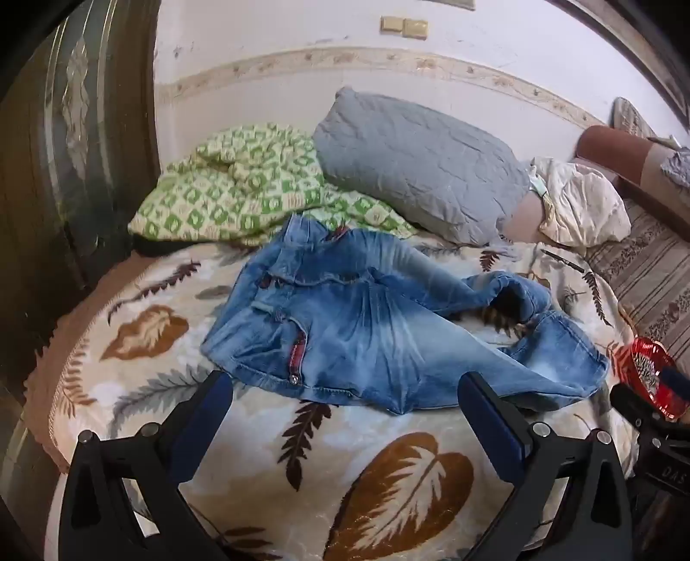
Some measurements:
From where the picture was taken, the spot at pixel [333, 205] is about 595 millimeters away.
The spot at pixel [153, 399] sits 231 millimeters from the camera.
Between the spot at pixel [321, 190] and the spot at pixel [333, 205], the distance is 50 millimeters.
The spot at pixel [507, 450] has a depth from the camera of 63 millimeters.
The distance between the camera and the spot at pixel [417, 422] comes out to 240 millimeters.
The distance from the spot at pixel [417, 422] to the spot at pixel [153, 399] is 295 millimeters.
